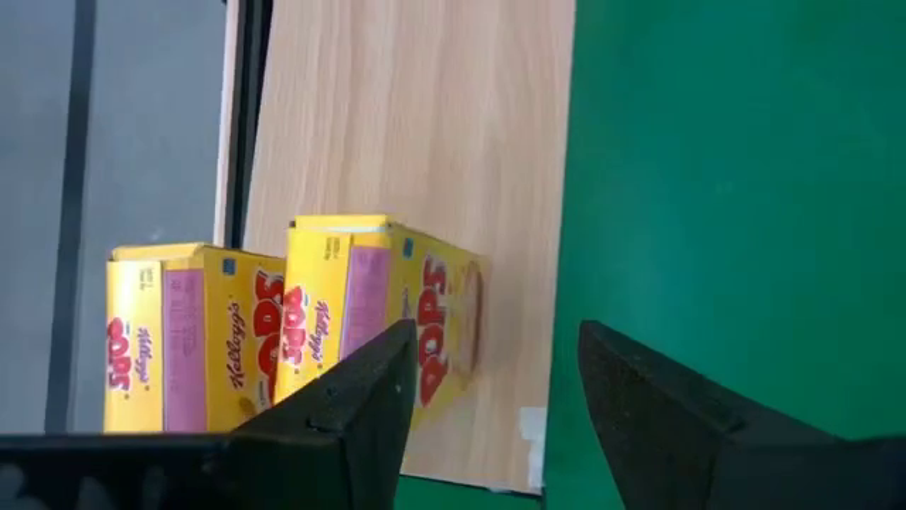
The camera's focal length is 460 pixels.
which way to nudge the arm for the wooden board located at (414, 125), left or right
Reply in plain English.
Answer: Left for the wooden board located at (414, 125).
Teleop check — nudging the hand 9 cm forward, would it still be short of the yellow box located at (193, 292)?
Answer: Nope.
How far do the fingertips need to slide left or right to match up with the yellow box located at (193, 292)? Reply in plain English.
Answer: Approximately 10.2 cm to the left.
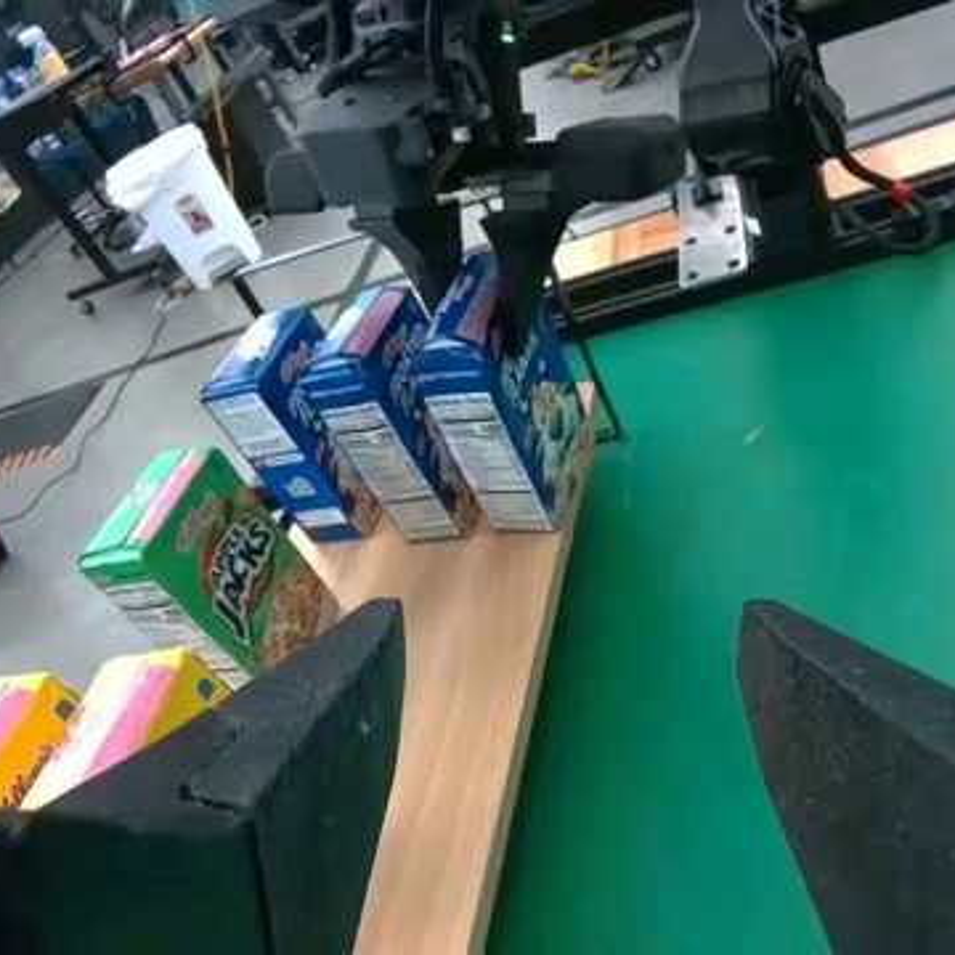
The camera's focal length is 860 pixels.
Teleop check — nudging the hand 40 cm forward, would it still be short of the small blue printed cereal box located at (502, 401)?
Answer: Nope.
How far do the fingertips need to slide left or right to match up with the small blue printed cereal box located at (502, 401)? Reply in plain English.
Answer: Approximately 0.8 cm to the left.
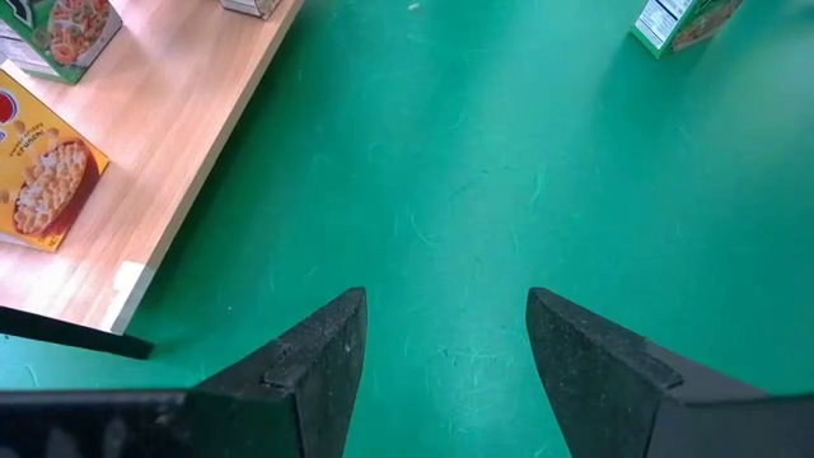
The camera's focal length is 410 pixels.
Teleop check — nudging the hand 30 cm forward, would it still be short of the light wooden board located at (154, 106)?
Answer: Nope.
How far do the fingertips need to slide left or right to match up with the green cereal box located at (677, 23)? Reply in plain English.
Answer: Approximately 21.8 cm to the right.
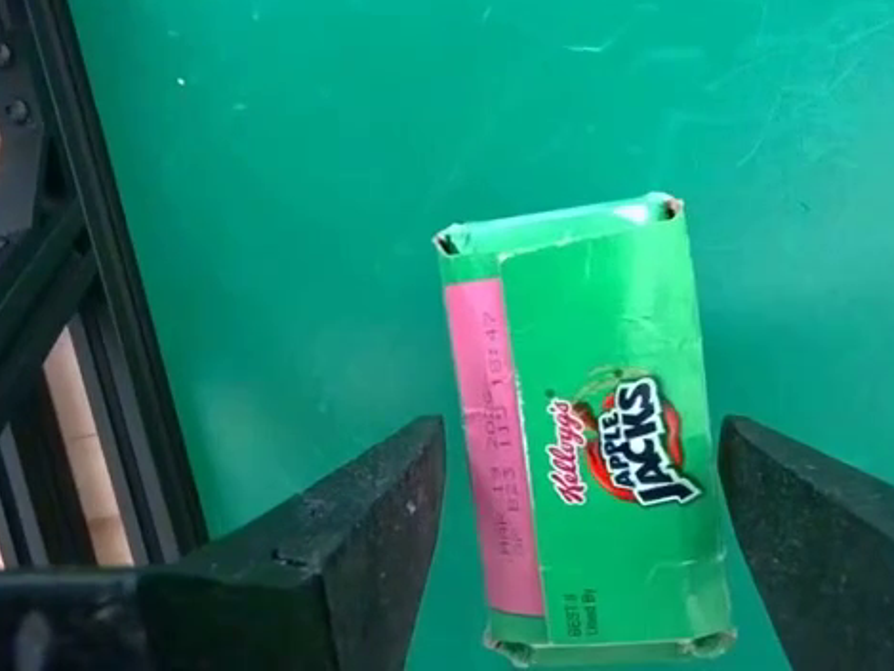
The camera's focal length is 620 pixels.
How far do the fingertips need to slide left or right to match up with the green box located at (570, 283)? Reply in plain English.
Answer: Approximately 0.3 cm to the left.
